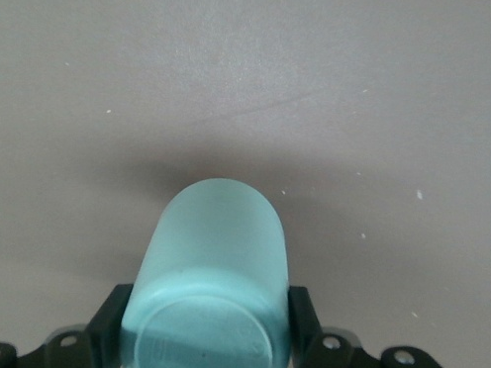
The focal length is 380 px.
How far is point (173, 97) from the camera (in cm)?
23.0
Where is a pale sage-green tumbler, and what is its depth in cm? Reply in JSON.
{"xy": [204, 334], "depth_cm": 11.6}
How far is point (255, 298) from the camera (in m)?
0.116
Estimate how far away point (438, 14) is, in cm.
22.2
